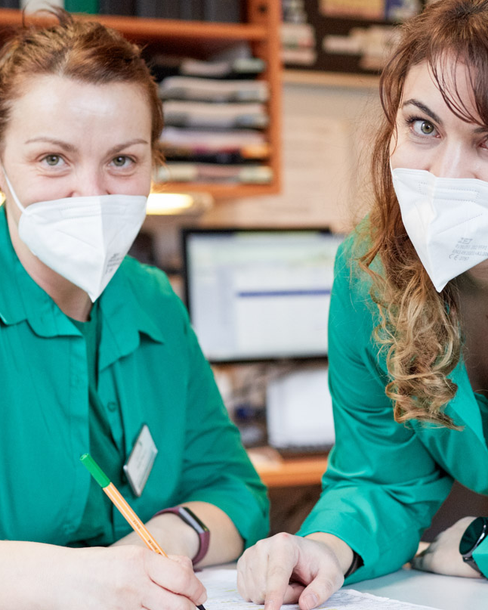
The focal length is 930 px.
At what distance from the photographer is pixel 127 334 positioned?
1290 mm

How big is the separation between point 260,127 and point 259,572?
158cm

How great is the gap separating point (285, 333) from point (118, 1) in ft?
3.08

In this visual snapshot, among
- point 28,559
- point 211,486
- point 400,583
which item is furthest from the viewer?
point 211,486

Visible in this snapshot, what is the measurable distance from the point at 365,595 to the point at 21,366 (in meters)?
0.50

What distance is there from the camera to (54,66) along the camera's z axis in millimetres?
1225

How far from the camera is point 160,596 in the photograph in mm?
875

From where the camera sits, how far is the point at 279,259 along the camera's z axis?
253 centimetres

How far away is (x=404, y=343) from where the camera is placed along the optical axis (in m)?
1.13

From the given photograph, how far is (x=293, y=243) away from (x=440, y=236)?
4.91 feet

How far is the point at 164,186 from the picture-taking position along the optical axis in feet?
6.27

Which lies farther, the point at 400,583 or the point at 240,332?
the point at 240,332

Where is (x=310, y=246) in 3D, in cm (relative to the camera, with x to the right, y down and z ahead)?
(18, -16, 256)

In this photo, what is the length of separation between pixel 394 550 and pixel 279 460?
3.41 feet

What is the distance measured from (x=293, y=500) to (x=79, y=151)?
1.39m

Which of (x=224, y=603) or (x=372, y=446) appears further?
(x=372, y=446)

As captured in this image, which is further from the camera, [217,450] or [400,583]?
[217,450]

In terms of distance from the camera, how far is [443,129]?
3.44 ft

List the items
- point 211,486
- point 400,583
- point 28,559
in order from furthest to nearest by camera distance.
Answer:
point 211,486
point 400,583
point 28,559

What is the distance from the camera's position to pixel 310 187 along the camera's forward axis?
278cm

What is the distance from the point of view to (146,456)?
4.18 feet

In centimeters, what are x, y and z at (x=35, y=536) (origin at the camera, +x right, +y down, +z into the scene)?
(-26, 29, 119)

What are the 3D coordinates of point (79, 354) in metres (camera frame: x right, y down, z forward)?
(-0.21, 0.06, 1.22)
